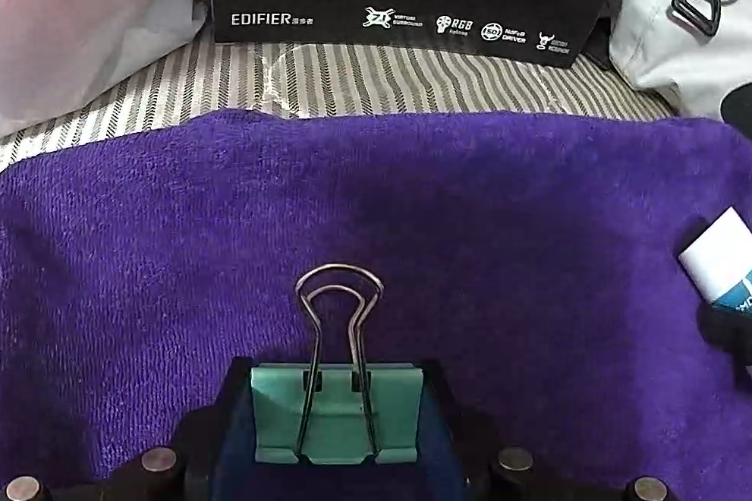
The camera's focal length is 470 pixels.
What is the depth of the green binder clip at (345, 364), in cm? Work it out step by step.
Real span ≈ 3.7 cm
Edge pixels: (261, 364), (411, 364)
Apparent span = 411 − 261 = 150 px
Distance = focal length × real span ÷ apparent span = 470 × 3.7 ÷ 150 = 11.6 cm
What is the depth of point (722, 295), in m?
0.143
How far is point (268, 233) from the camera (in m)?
0.144
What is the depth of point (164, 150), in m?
0.126
